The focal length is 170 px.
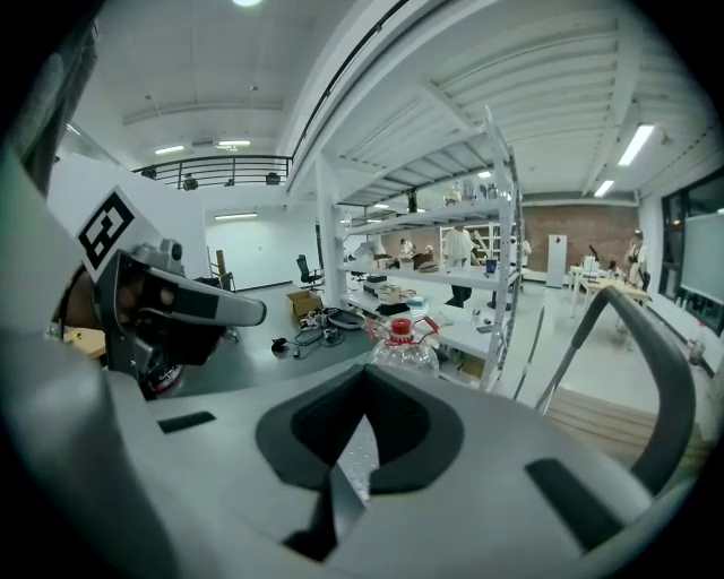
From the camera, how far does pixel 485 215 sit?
1.127 metres

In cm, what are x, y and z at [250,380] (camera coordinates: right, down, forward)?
(-94.0, 80.0, 113.5)

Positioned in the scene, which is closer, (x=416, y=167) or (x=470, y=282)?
(x=470, y=282)

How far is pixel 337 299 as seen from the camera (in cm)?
240.9

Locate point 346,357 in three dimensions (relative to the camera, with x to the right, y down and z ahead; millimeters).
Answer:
(-163, 665, 1440)

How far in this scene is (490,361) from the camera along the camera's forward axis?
2.692 feet

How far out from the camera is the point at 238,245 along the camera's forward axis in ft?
14.706

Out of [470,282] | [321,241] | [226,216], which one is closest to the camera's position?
[470,282]

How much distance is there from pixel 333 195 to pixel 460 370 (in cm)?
249.7

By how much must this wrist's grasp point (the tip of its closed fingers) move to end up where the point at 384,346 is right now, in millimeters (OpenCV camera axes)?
(66, 142, 397)

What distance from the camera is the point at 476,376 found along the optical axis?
1.126 metres

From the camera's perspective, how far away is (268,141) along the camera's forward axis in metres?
4.900

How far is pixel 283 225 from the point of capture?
509.1 centimetres

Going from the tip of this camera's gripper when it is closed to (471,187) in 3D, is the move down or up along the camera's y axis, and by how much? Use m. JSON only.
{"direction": "up", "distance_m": 0.591}

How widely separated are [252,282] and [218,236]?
1.765 m

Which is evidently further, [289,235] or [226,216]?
[289,235]

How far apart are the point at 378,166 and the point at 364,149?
2.196ft

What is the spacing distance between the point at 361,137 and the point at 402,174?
1.453 meters

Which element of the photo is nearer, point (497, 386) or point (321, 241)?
point (497, 386)

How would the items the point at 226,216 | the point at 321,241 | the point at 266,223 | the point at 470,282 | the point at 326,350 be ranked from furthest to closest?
the point at 266,223 > the point at 226,216 > the point at 321,241 > the point at 326,350 > the point at 470,282

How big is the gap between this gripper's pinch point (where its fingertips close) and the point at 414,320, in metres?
1.368

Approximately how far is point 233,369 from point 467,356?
80.97 inches

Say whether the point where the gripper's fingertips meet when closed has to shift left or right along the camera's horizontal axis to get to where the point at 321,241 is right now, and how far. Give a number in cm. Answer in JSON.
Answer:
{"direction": "left", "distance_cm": 60.5}

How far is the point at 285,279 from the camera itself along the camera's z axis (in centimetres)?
542.7

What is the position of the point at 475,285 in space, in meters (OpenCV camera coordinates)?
(0.620, 0.012, 0.858)

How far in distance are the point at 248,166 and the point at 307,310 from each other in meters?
4.563

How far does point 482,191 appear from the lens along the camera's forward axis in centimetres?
74.3
